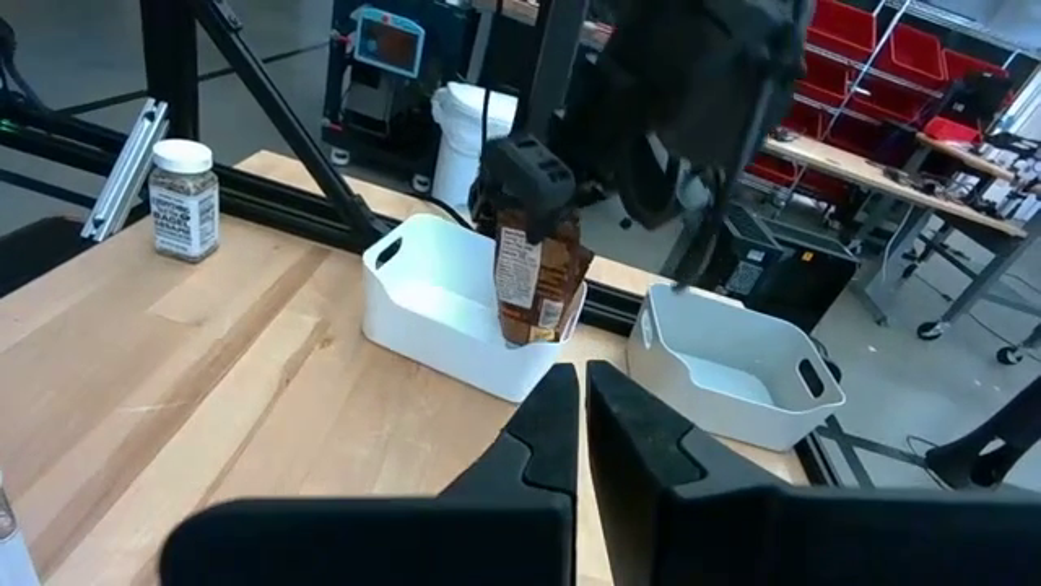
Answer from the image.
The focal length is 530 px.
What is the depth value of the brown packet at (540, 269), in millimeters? approximately 429 millimeters
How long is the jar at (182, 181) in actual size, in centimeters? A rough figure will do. approximately 11 centimeters
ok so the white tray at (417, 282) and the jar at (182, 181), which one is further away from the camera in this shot the white tray
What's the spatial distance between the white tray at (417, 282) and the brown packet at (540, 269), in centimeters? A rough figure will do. approximately 19 centimeters
